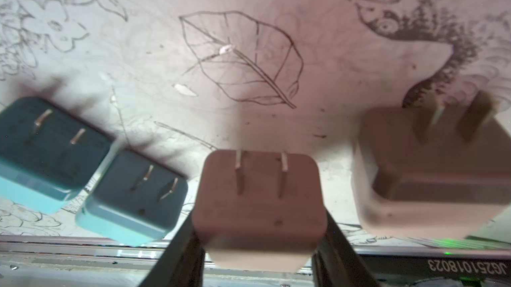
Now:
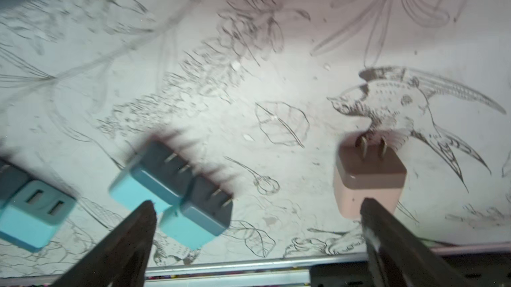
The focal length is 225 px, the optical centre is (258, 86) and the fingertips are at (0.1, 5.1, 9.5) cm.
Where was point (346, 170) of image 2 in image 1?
[378, 158]
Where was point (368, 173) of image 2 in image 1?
[433, 171]
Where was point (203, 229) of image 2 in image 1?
[132, 231]
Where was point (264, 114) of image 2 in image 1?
[203, 42]
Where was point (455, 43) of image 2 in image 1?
out of view
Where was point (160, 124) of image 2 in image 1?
[21, 67]
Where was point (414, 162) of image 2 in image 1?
out of view
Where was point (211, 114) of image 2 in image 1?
[100, 44]
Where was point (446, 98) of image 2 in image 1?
out of view
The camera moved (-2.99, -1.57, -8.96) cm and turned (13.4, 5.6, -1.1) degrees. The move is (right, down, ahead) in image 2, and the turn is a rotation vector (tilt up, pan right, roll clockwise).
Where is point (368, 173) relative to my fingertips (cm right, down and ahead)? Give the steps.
In image 1: (433, 171)
Lens distortion: small
Without the rotation = (433, 171) rotated by (-13.4, -5.6, 1.1) degrees = (417, 233)
Disparity in y = 233 - 173 = 60 px
Pixels from centre = 233 - 86 = 147 px
Depth = (focal length * move down - pixels from centre * move ahead) / disparity = (225 * (-1.57) - 147 * (-8.96)) / 60 = (-353.25 - (-1317.12)) / 60 = 963.87 / 60 = 16.1 cm
Right of the camera: about 7.9 cm
Down from the camera: about 5.8 cm
From the fingertips = (right, down, depth) - fingertips = (7.9, 5.8, 16.1) - (0.1, 5.1, 9.5) = (7.8, 0.7, 6.6) cm
Between the fingers? no
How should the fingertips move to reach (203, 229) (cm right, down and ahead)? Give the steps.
In image 1: (132, 231)
Lens distortion: small
Without the rotation = (132, 231) rotated by (-13.4, -5.6, 1.1) degrees = (64, 333)
Disparity in x = 64 - 203 = -139 px
Pixels from centre = 64 - 258 = -194 px
Depth = (focal length * move right - pixels from centre * move ahead) / disparity = (225 * (-2.99) - (-194) * (-8.96)) / (-139) = (-672.75 - 1738.24) / (-139) = -2410.99 / (-139) = 17.3 cm
Right of the camera: about -4.3 cm
Down from the camera: about 10.3 cm
From the fingertips = (right, down, depth) - fingertips = (-4.3, 10.3, 17.3) - (0.1, 5.1, 9.5) = (-4.4, 5.2, 7.8) cm
Between the fingers? no
